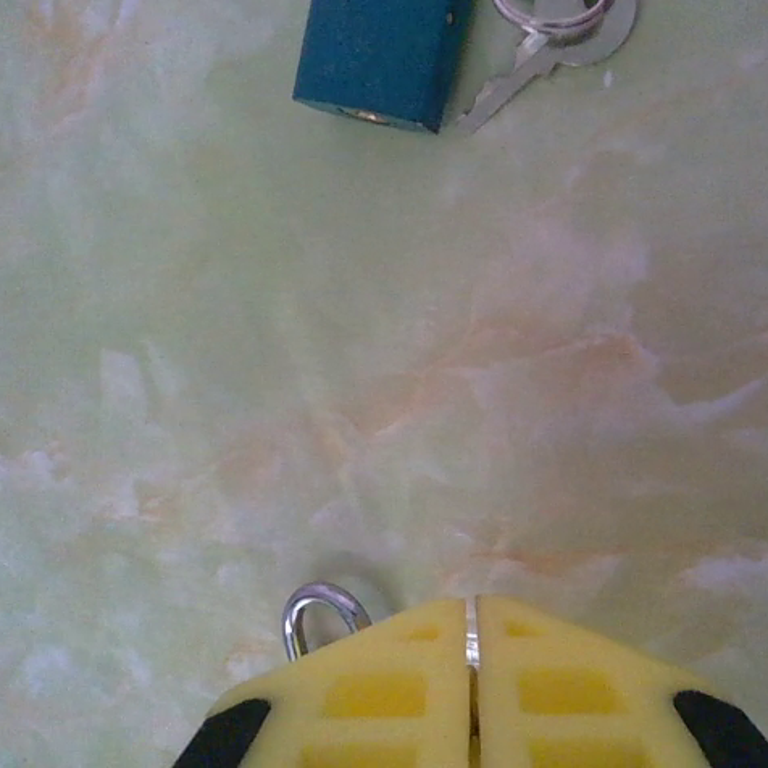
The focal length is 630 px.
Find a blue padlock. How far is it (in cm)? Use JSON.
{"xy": [381, 54], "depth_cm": 9.2}
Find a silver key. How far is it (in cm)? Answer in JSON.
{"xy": [539, 54], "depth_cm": 9.1}
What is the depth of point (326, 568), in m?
0.118
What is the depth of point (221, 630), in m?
0.131
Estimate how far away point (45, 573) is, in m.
0.154
